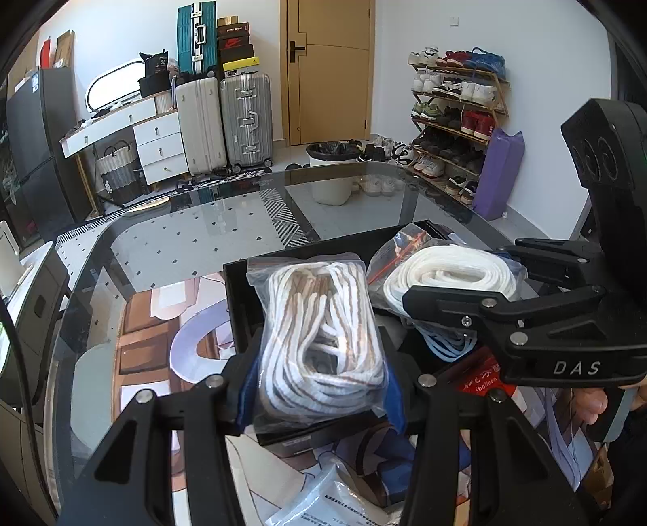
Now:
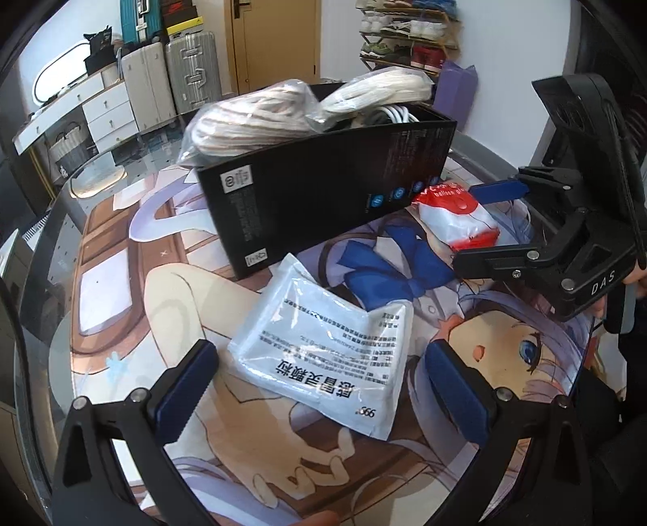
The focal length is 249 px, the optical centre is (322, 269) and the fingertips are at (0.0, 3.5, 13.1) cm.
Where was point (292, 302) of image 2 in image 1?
[330, 497]
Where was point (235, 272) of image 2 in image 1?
[281, 449]
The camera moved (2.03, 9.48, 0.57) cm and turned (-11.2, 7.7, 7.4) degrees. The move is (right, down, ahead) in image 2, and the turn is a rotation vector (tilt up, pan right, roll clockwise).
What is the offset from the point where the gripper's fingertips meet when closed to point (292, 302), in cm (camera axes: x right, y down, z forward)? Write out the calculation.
Same point in image 1: (330, 497)
Lens distortion: too large to triangulate
Depth ≈ 11.6 cm
Right of the camera = (x − centre x) × depth / focal length = (292 − 322) × 11.6 / 249 = -1.4 cm
Down from the camera = (y − centre y) × depth / focal length = (302 − 269) × 11.6 / 249 = 1.5 cm
From the fingertips = (right, down, depth) − fingertips = (-1.4, 1.5, 11.6) − (0.0, 3.5, 13.1) = (-1.4, -2.0, -1.5) cm
Between the fingers? no
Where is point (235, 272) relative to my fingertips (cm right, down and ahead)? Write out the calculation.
Same point in image 1: (281, 449)
Lens distortion: too large to triangulate
Depth ≈ 13.6 cm
Right of the camera ≈ -5.0 cm
Down from the camera ≈ 0.2 cm
From the fingertips = (right, down, depth) − fingertips = (-5.0, 0.2, 13.6) − (0.0, 3.5, 13.1) = (-5.0, -3.3, 0.5) cm
Between the fingers? no
